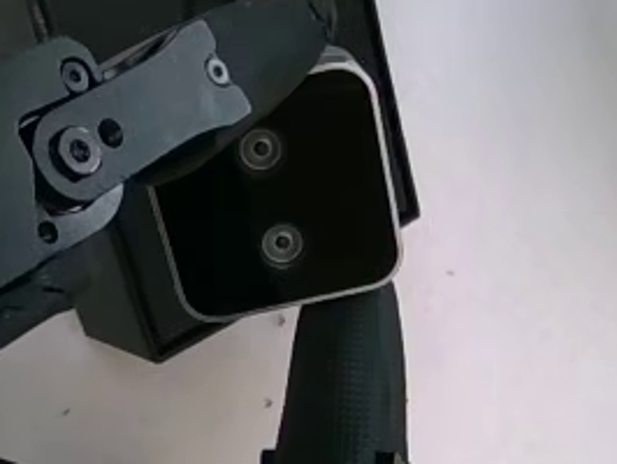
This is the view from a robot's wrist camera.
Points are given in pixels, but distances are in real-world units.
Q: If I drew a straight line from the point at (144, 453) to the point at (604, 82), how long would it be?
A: 22.0 centimetres
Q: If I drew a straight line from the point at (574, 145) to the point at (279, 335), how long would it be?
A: 14.3 centimetres
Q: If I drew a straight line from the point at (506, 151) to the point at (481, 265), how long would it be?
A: 4.0 centimetres
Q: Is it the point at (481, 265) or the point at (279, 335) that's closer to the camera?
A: the point at (279, 335)
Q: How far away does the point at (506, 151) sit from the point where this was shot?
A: 32.7 centimetres
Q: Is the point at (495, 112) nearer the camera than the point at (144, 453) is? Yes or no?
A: no
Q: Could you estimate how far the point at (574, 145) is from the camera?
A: 34.9 centimetres
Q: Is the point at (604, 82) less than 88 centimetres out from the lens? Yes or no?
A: yes
